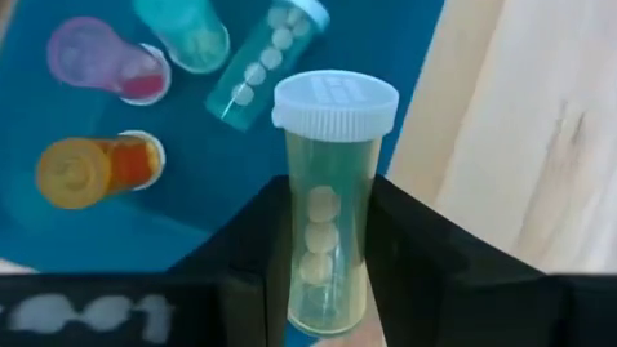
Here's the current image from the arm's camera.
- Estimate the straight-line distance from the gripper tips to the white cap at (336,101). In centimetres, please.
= 3.2
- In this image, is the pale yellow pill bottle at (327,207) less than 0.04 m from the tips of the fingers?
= Yes
